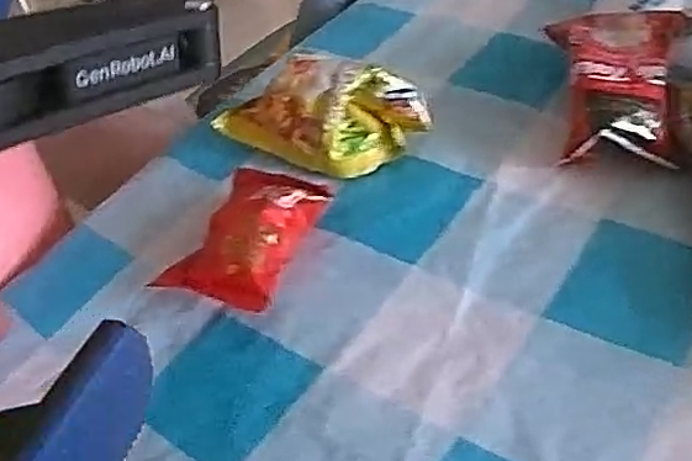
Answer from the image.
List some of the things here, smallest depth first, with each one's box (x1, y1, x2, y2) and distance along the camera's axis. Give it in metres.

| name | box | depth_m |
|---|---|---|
| red snack packet | [152, 166, 332, 312] | 0.283 |
| yellow snack packet | [213, 51, 430, 179] | 0.329 |
| red snack packet | [546, 10, 688, 168] | 0.343 |

